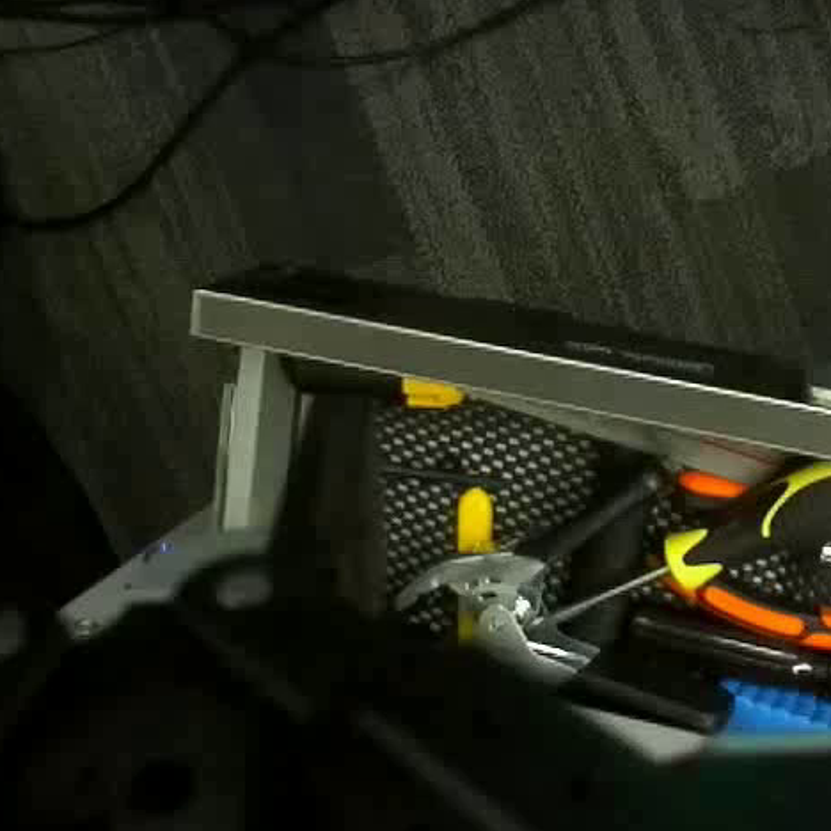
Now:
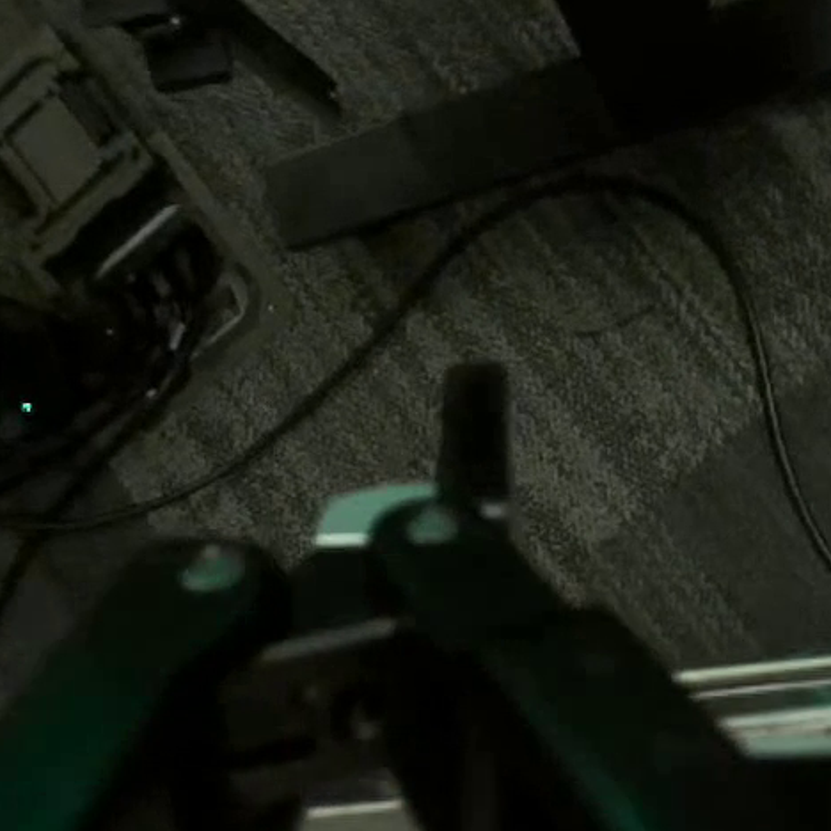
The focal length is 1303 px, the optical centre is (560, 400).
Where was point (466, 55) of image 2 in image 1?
out of view
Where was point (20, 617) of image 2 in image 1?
[227, 125]
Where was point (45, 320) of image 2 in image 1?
out of view
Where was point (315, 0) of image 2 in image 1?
out of view
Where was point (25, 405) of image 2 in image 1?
out of view
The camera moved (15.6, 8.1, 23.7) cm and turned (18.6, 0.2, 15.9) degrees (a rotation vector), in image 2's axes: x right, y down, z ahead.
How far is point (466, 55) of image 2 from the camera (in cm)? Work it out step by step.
Same point in image 1: out of view, so can't triangulate
Estimated depth ≈ 137.7 cm
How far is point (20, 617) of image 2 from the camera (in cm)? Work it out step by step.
Same point in image 1: (227, 125)
Lens distortion: small
With the camera's turn undone = (227, 125) rotated by (-18.6, -0.2, -15.9) degrees = (220, 649)
Disparity in x = 220 - 20 = 200 px
Pixels from centre = 220 - 560 = -340 px
Depth = (focal length × move right - pixels from centre × move ahead) / disparity = (1303 × 15.6 - (-340) × 23.7) / 200 = (20326.8 - (-8058)) / 200 = 28384.8 / 200 = 141.9 cm
